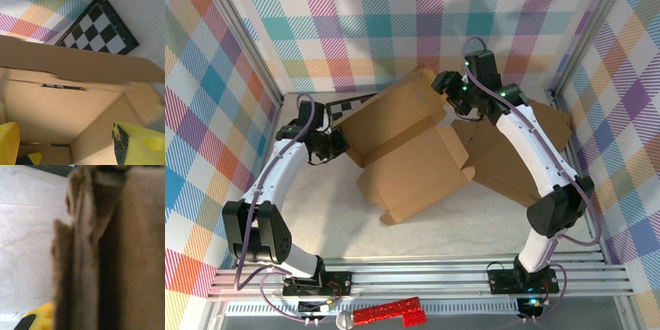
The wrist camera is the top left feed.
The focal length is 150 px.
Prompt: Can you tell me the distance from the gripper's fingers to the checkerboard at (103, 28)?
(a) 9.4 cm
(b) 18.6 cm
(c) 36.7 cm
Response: c

